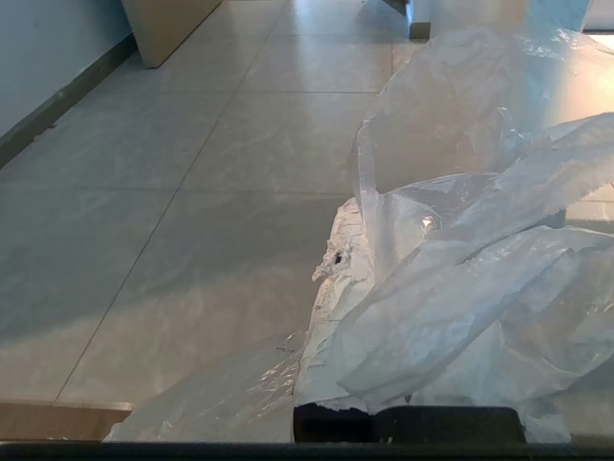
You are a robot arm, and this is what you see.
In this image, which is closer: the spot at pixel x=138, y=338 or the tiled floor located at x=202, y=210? spot at pixel x=138, y=338
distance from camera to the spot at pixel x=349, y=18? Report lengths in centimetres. 221.5
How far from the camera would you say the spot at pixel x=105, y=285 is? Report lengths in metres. 0.991
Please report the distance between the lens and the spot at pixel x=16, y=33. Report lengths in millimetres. 1435
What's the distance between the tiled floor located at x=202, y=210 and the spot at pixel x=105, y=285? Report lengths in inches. 11.8
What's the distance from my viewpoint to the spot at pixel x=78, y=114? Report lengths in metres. 1.619
